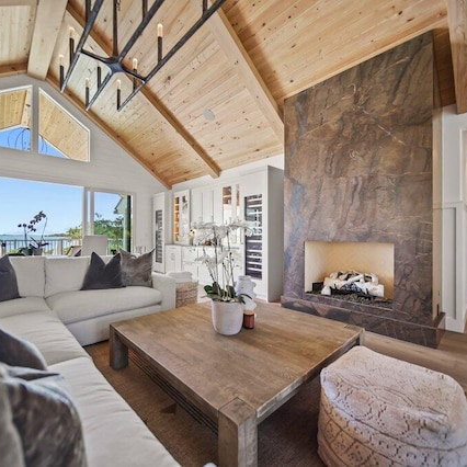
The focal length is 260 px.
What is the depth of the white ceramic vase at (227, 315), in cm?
168.6
